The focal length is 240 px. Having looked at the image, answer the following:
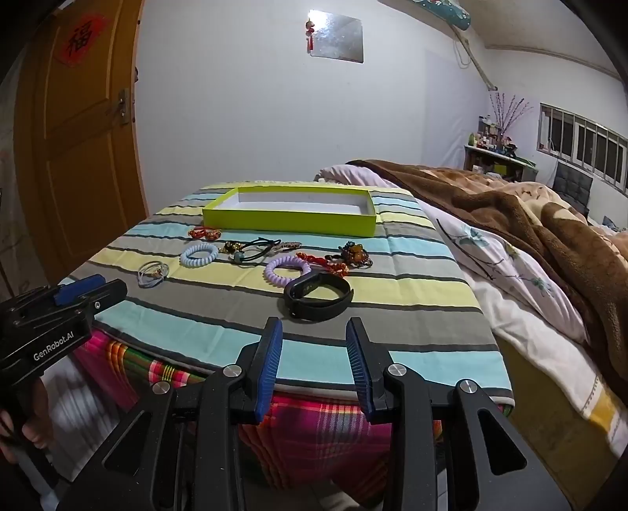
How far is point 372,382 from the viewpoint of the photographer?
71 mm

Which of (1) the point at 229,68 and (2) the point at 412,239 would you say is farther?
(1) the point at 229,68

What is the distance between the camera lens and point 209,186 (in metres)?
0.646

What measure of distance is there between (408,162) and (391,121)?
392mm

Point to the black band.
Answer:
[319,296]

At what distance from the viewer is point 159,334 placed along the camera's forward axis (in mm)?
182

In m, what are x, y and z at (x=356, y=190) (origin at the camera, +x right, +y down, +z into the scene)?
(0.090, -0.147, 0.466)

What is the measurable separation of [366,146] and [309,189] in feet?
4.493

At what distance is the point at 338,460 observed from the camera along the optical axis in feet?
0.428

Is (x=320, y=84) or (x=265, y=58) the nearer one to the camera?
(x=265, y=58)

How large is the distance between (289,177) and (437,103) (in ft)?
4.913

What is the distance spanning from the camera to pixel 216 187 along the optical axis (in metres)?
0.635

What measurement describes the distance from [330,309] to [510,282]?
437 mm

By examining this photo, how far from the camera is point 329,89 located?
1.279 meters

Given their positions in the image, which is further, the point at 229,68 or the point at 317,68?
the point at 317,68

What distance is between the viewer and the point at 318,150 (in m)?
1.487

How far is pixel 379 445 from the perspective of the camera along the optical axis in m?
0.123

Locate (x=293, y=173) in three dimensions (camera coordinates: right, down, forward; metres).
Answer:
(-0.123, -0.595, 1.514)
